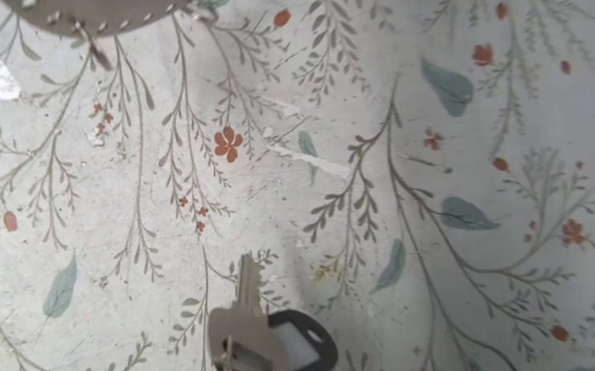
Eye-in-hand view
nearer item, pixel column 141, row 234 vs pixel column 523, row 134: Pixel column 141, row 234.
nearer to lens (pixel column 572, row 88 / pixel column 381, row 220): Pixel column 381, row 220.
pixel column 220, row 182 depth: 184 mm.
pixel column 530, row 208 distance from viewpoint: 229 mm.
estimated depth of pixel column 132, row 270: 172 mm.
